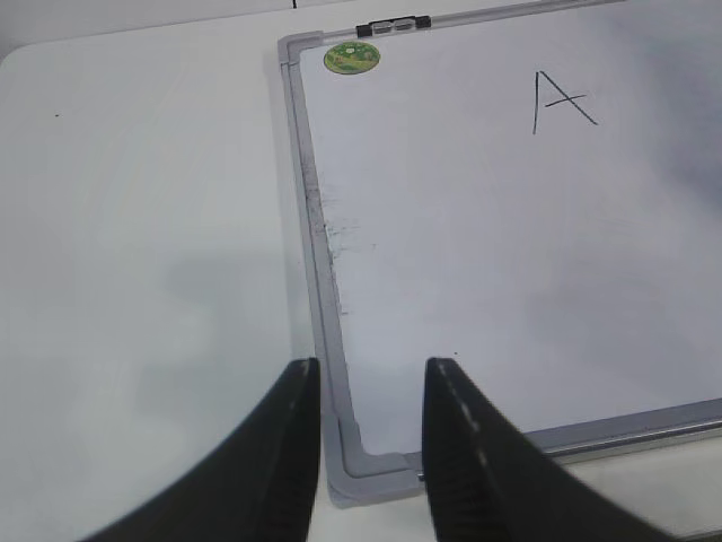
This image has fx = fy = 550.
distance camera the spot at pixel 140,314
14.8 in
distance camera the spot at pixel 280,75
21.4 in
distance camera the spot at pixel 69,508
11.8 in
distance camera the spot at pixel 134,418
13.0 in
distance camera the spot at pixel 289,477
3.2 in
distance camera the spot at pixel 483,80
19.8 in
